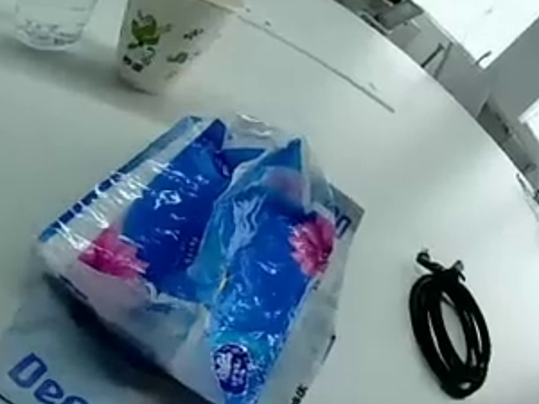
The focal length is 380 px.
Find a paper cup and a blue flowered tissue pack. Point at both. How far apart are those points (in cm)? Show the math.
Paper cup: at (180, 6), depth ≈ 18.1 cm
Blue flowered tissue pack: at (203, 248), depth ≈ 13.9 cm
Offset in the image plane ≈ 13.9 cm
Depth offset = 18.1 - 13.9 = 4.2 cm
Distance = sqrt(offset in the image plane^2 + depth offset^2) = sqrt(13.9^2 + 4.2^2) = 14.5 cm
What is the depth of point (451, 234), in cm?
38.1
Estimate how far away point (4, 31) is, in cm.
20.6
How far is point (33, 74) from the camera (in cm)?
19.9
